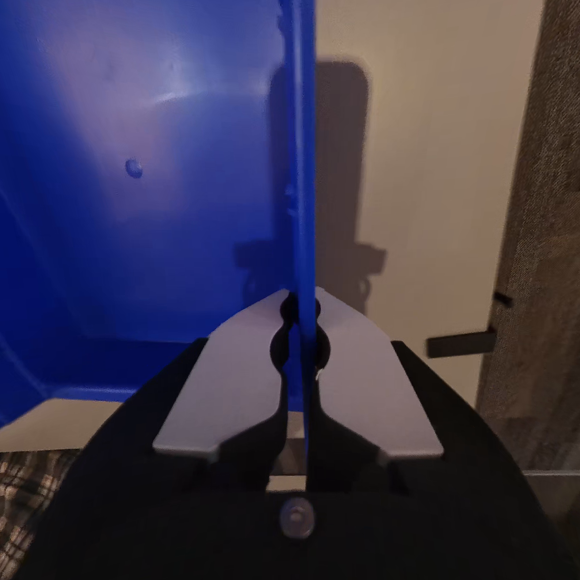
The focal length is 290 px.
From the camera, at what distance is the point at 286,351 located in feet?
0.345

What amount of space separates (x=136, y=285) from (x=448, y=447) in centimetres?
21.3

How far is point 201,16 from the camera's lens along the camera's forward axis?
14.1 cm

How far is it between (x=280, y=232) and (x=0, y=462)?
0.602 metres

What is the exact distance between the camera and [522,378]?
114.3 cm

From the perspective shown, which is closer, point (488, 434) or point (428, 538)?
point (428, 538)

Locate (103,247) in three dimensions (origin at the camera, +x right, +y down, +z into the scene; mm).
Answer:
(-123, -26, 204)

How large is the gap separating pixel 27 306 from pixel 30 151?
9.8 centimetres

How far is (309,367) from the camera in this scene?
4.27 inches

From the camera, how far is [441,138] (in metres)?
0.152

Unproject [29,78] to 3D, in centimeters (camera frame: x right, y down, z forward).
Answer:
(-13.1, -10.5, 16.4)

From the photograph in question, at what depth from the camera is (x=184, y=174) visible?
0.174 metres

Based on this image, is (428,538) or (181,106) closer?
(428,538)

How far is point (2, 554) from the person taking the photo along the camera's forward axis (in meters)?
0.384

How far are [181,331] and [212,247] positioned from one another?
7.7cm

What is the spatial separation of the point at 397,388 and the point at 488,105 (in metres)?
0.147

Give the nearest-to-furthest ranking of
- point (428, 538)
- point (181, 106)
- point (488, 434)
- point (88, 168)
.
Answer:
point (428, 538) → point (488, 434) → point (181, 106) → point (88, 168)

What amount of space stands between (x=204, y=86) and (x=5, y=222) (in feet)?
0.506

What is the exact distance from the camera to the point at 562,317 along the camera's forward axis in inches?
38.99

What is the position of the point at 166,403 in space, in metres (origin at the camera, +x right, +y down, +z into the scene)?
(-0.030, 0.029, 0.072)

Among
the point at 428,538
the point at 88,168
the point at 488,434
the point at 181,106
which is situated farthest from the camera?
the point at 88,168

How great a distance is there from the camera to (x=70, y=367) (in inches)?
8.67

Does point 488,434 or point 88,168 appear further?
point 88,168
